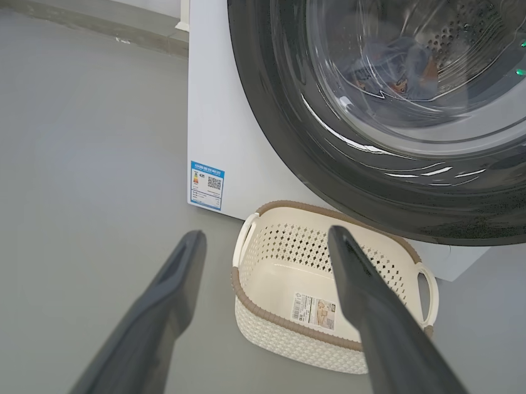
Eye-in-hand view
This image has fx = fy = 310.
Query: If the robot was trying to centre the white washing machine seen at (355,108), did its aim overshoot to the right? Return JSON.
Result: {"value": "no"}
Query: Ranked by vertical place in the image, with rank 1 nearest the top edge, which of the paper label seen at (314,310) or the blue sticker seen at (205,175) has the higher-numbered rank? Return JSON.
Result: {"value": "the paper label"}
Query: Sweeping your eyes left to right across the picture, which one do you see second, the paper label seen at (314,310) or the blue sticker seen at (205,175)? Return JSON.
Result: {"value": "the paper label"}
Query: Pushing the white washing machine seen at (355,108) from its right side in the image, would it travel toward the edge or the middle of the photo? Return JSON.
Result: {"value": "the middle"}
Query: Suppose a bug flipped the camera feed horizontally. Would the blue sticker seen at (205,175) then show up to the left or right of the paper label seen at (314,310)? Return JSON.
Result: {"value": "right"}
